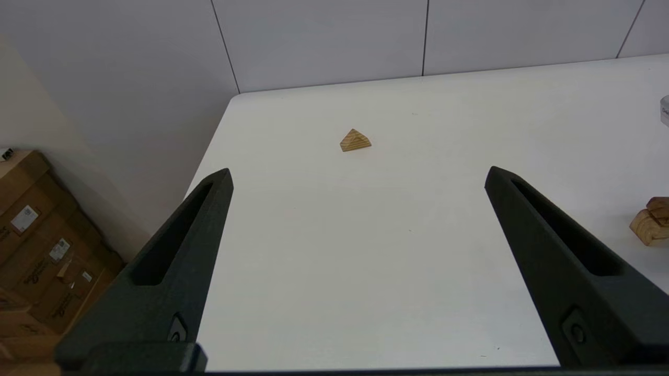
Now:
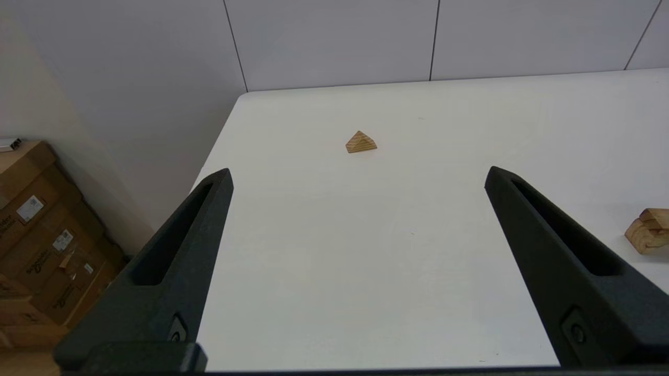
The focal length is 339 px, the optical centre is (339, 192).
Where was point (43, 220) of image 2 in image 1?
[39, 229]
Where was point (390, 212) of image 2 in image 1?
[387, 209]
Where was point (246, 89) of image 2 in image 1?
[239, 90]
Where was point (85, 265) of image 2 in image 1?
[84, 273]
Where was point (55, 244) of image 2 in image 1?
[52, 253]
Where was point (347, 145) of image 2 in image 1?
[341, 143]
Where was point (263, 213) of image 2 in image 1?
[259, 214]
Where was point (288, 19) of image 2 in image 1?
[278, 18]
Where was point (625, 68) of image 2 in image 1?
[617, 56]
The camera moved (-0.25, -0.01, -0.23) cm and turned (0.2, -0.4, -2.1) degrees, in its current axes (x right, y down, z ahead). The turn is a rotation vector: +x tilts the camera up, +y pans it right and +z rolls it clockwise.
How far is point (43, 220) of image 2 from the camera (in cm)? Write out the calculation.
Same point in image 1: (39, 229)
Lens distortion: small
Without the rotation = (39, 229) rotated by (-0.2, 0.4, 2.1) degrees = (42, 219)
Disparity in x = 42 − 43 = -1 px, too small to triangulate
Depth ≈ 89.6 cm
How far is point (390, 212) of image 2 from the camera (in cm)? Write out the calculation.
Same point in image 1: (387, 209)
Lens distortion: small
Without the rotation = (387, 209) rotated by (-0.2, 0.4, 2.1) degrees = (389, 212)
Disparity in x = 389 − 390 = -1 px, too small to triangulate
Depth ≈ 43.8 cm
